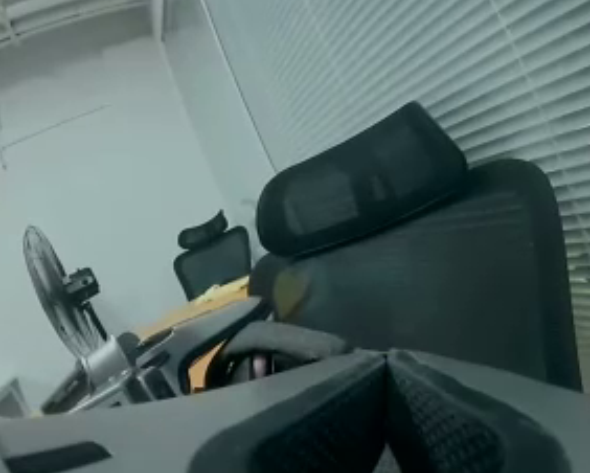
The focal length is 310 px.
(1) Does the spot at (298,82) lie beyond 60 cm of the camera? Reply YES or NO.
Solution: YES.
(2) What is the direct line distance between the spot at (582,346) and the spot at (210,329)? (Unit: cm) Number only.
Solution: 57.1
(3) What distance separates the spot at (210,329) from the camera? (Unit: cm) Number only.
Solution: 24.3
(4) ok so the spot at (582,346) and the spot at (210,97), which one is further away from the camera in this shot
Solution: spot at (210,97)
